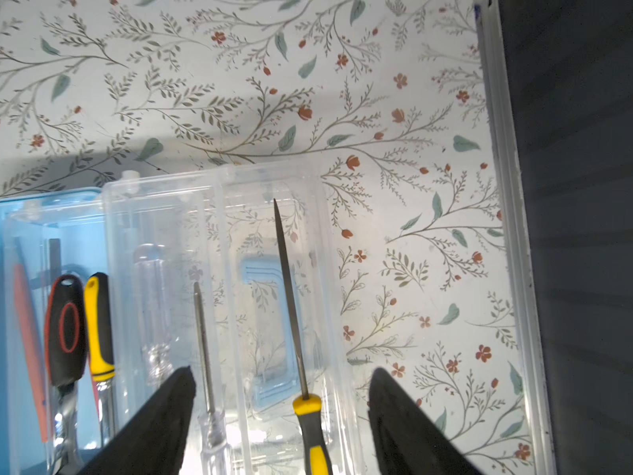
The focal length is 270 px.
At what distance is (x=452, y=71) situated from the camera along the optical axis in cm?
33.0

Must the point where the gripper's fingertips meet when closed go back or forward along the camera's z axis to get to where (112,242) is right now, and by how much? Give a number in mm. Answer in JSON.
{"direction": "forward", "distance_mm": 43}

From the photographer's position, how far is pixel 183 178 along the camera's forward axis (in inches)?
5.86

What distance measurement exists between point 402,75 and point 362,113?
0.211 feet

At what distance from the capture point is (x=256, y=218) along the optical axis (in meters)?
0.277

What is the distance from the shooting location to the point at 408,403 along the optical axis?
0.080 m

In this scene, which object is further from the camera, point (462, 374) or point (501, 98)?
point (501, 98)

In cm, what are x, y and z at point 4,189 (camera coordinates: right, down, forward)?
(-32.2, -4.6, 23.3)

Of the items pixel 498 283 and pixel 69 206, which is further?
pixel 498 283

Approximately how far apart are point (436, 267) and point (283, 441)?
0.754ft

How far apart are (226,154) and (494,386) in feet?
1.189

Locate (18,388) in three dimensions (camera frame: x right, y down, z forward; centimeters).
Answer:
(-28.4, 13.5, 22.0)

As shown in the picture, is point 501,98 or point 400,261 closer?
point 400,261

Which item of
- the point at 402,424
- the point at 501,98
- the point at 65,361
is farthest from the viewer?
the point at 501,98

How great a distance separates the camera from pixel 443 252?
1.013 feet

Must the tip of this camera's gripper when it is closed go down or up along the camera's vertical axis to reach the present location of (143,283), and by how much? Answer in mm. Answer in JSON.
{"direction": "up", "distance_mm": 23}

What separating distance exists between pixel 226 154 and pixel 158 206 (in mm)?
144

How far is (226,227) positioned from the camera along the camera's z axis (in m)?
0.270

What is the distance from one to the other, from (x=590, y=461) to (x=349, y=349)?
27.8 cm

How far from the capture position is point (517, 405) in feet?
1.011

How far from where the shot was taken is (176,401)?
0.073 meters

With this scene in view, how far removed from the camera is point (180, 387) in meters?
0.078

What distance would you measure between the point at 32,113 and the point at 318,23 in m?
0.329

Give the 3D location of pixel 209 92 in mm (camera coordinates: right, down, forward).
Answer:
(-120, -151, 278)

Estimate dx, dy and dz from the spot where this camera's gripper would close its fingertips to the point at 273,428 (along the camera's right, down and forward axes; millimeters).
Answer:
(-30, 129, 169)

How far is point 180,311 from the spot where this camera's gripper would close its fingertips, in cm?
8.8

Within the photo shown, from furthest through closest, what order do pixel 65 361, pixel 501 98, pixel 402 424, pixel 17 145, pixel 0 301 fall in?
pixel 501 98
pixel 17 145
pixel 0 301
pixel 65 361
pixel 402 424
